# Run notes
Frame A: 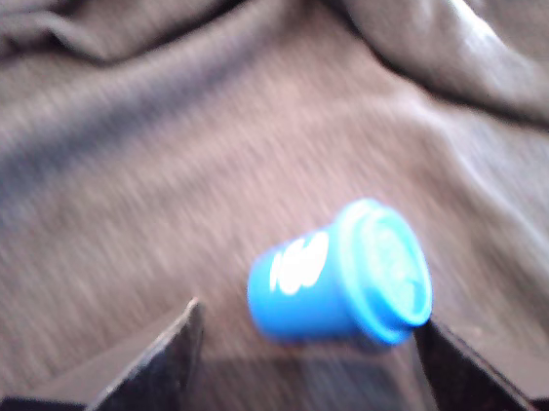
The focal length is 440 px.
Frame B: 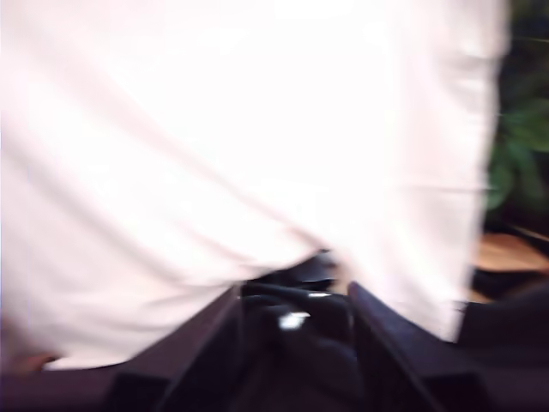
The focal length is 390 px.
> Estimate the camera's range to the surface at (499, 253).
498mm
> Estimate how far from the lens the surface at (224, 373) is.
112mm
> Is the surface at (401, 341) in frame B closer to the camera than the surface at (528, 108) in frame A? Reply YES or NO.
YES
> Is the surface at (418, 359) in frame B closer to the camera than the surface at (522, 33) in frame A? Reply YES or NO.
YES
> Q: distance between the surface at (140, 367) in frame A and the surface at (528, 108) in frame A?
201mm
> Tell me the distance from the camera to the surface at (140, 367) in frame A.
93mm
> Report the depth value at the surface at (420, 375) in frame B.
77mm
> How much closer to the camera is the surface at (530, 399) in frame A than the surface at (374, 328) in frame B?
27mm
